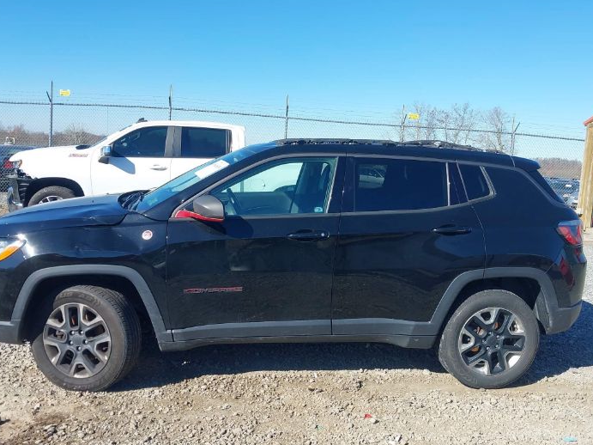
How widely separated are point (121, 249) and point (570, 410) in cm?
333

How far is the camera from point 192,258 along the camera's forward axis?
3.67 metres

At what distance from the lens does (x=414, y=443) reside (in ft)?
11.1

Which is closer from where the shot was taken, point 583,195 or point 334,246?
point 334,246

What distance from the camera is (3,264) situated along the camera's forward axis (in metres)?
3.62

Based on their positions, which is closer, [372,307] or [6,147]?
[372,307]

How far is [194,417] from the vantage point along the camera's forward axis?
140 inches

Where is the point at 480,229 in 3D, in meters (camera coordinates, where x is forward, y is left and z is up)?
(4.01, -1.36, -0.05)

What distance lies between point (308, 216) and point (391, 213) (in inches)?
24.1

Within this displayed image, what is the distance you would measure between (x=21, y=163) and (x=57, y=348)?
5.91 m

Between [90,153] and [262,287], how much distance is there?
609 cm

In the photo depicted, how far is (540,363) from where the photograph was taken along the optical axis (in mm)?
4657

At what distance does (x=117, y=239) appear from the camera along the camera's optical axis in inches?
144

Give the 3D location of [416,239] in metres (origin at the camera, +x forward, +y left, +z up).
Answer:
(3.91, -0.87, -0.12)

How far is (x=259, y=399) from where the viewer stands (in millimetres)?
3830

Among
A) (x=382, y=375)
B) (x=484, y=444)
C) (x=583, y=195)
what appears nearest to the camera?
(x=484, y=444)

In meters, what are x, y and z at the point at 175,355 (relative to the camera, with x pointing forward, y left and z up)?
(4.46, 0.99, -1.08)

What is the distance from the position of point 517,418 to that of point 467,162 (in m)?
1.86

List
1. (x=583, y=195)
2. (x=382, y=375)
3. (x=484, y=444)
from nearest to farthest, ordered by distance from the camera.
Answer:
(x=484, y=444) < (x=382, y=375) < (x=583, y=195)

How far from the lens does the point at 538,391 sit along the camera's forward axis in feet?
13.7

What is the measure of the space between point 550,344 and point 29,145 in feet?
47.5

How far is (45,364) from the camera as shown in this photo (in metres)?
3.76

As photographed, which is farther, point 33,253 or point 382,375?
point 382,375
